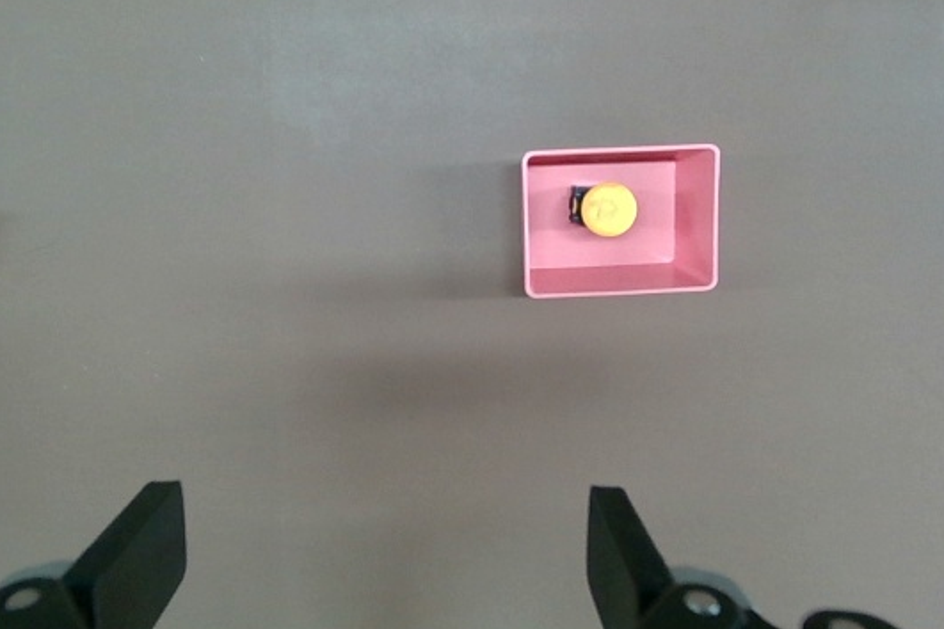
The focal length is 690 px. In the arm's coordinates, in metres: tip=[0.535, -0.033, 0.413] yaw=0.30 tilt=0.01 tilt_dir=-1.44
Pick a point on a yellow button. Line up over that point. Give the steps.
Yellow button: pixel (608, 207)
Spot straight below the gripper: (421, 263)
Error right in the image ≈ 0.136 m
Error up in the image ≈ 0.050 m
Image right, in the arm's axes = (cos(yaw), sin(yaw)) = (cos(0.30), sin(0.30)) = (0.955, 0.296)
Image up, in the arm's axes = (-sin(yaw), cos(yaw)) = (-0.296, 0.955)
Move = error right × image right + error up × image up = 0.136 × (0.955, 0.296) + 0.050 × (-0.296, 0.955) = (0.115, 0.088) m
New position = tip + move = (0.535, -0.033) + (0.115, 0.088) = (0.650, 0.055) m
Distance to move = √(0.115² + 0.088²) = 0.145 m
Already lined up (within 0.02 m)? 0.145 ≥ 0.02, so no
